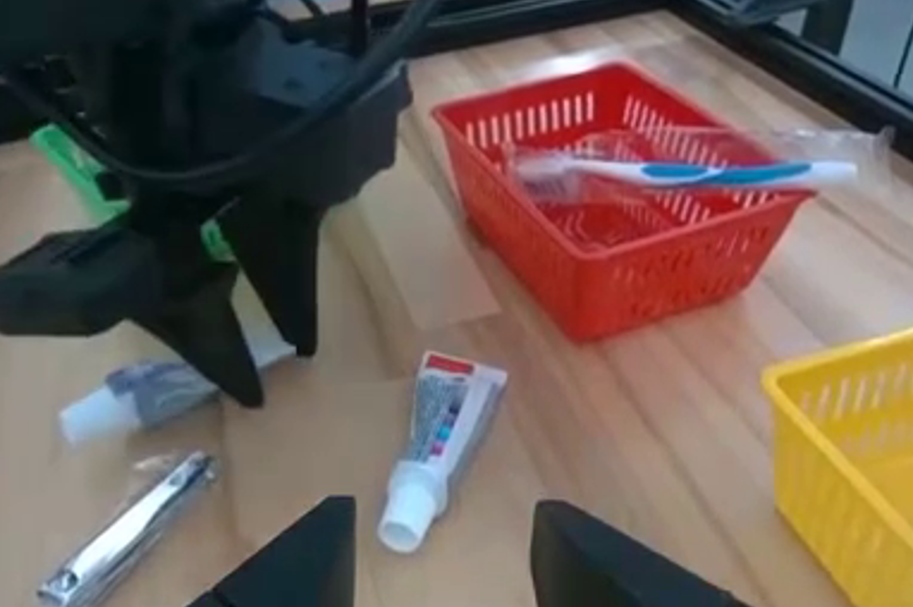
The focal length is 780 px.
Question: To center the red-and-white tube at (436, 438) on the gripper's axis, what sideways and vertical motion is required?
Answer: 0.7 centimetres to the right / 6.0 centimetres down

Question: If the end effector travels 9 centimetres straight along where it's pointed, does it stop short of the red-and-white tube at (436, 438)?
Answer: Yes

